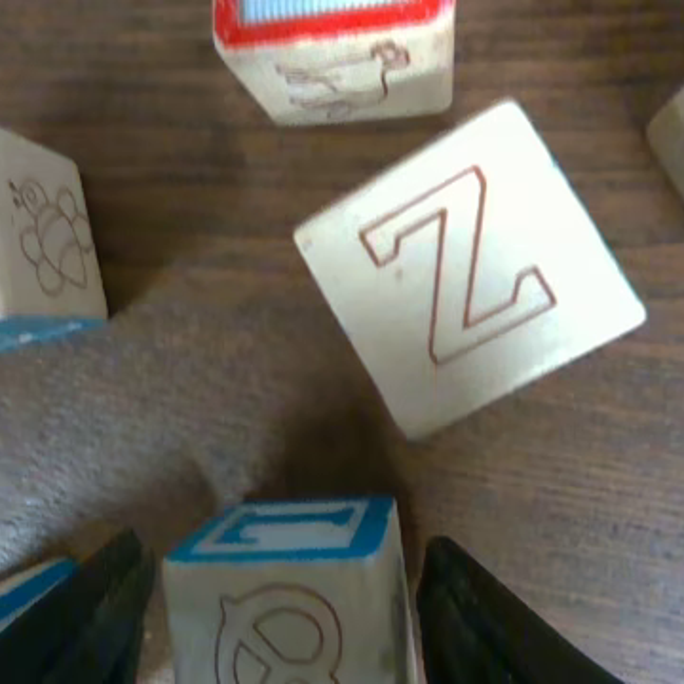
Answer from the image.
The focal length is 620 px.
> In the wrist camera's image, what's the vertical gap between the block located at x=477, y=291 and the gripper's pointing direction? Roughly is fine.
5 cm up
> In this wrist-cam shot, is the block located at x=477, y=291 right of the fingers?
yep
